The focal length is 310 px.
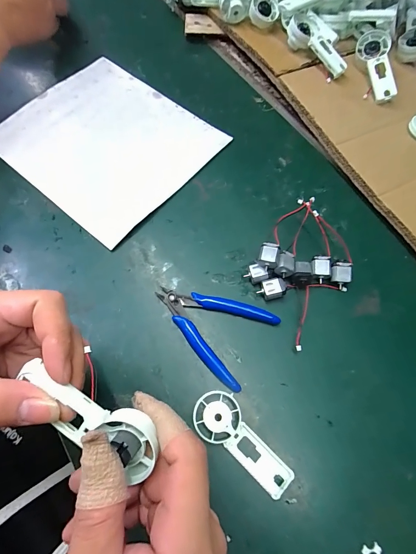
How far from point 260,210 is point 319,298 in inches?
4.69

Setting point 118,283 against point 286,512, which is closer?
point 286,512

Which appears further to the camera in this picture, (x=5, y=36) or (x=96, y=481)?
(x=5, y=36)

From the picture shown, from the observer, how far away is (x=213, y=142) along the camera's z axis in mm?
397

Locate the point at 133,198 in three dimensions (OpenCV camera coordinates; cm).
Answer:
(-10.9, -11.4, 44.9)

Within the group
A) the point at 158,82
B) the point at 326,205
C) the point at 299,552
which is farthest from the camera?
the point at 158,82

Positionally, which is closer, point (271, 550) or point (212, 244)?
point (271, 550)

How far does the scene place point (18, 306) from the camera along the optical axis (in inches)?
7.16

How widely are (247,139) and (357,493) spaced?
0.39 m

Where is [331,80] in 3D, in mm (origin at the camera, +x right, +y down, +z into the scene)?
(159, -253, 396)

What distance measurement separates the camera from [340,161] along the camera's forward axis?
36.1cm

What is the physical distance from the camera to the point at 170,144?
41.4 centimetres

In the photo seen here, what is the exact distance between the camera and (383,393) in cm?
27.9

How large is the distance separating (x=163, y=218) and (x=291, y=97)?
8.92 inches

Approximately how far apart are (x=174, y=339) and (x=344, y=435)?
171 millimetres

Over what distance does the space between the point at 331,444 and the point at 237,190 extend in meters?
0.28

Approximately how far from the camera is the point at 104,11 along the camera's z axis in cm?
51.0

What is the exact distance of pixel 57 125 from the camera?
0.40 metres

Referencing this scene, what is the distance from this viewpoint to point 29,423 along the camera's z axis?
169 millimetres

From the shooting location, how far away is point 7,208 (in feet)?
1.14

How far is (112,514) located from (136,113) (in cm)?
42.8

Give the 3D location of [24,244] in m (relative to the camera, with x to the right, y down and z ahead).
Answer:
(-0.200, -0.036, 0.335)

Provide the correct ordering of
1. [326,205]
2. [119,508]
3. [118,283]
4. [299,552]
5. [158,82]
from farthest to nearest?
[158,82] > [326,205] > [118,283] > [299,552] > [119,508]
